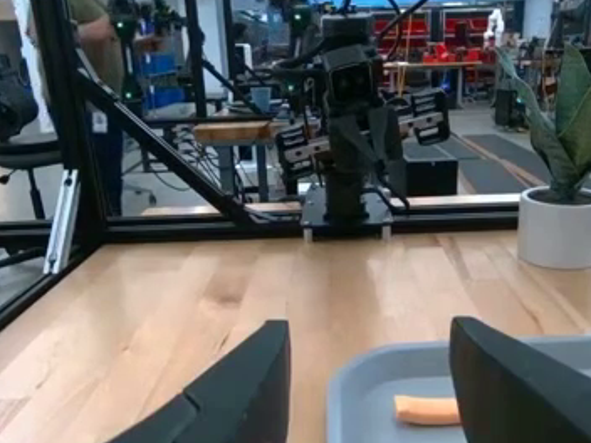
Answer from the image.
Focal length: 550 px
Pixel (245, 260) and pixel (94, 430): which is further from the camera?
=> pixel (245, 260)
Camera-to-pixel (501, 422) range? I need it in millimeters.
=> 81
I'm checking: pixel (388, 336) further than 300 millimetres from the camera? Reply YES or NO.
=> YES
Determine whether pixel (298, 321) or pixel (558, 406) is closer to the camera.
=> pixel (558, 406)
